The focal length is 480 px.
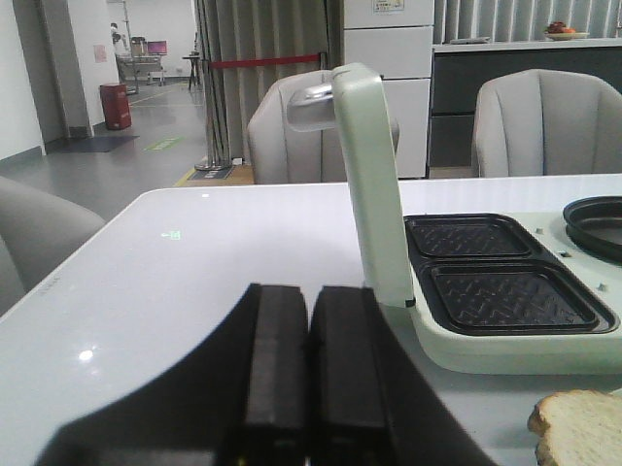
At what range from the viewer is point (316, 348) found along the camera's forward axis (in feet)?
0.300

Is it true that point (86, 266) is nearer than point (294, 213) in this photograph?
Yes

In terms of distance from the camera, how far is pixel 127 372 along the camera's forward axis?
0.417 metres

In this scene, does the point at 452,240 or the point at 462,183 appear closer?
the point at 452,240

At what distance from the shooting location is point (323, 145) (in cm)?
158.0

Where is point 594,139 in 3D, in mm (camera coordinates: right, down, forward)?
(778, -199, 1325)

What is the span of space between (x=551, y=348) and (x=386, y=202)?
165mm

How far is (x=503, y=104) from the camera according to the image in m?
1.349

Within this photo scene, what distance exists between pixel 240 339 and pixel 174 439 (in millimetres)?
28

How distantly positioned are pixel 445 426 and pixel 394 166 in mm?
243

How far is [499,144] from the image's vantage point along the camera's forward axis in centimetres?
131.7

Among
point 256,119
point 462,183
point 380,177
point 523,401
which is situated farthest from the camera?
point 256,119

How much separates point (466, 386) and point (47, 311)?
1.415ft

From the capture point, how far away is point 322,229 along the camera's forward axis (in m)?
0.707

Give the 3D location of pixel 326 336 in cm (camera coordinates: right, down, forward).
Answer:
(0.3, 2.4, 9.2)

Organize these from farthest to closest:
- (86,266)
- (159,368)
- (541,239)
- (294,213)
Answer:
(294,213) > (86,266) > (541,239) > (159,368)

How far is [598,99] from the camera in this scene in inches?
51.77

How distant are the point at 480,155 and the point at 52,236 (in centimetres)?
102.0

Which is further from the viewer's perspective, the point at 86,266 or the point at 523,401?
the point at 86,266

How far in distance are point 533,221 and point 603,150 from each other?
3.152 ft

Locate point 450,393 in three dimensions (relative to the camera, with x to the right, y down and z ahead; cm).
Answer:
(11.0, 14.4, 38.0)

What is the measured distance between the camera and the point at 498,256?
471mm

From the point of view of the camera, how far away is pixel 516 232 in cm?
51.7
